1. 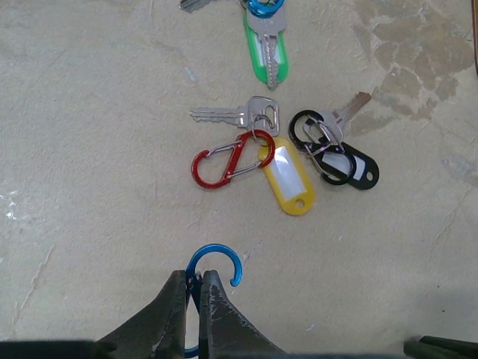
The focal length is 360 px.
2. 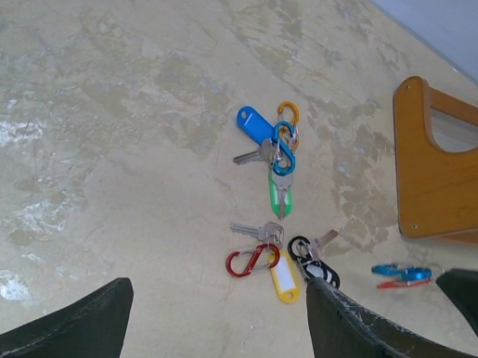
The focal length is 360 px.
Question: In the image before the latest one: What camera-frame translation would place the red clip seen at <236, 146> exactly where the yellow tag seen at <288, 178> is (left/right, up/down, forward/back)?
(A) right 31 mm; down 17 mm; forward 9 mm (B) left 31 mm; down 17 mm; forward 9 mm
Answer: A

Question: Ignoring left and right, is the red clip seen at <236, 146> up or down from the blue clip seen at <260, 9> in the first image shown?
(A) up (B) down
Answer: B

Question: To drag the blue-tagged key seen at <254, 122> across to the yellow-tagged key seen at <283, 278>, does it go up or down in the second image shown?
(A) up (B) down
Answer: B

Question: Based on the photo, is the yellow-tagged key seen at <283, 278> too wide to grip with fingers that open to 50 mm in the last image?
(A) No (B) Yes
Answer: A

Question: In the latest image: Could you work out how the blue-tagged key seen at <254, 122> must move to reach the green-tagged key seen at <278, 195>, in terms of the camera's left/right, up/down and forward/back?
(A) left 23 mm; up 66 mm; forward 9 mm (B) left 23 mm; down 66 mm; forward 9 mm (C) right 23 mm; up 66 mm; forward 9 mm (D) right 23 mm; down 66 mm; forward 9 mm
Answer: D

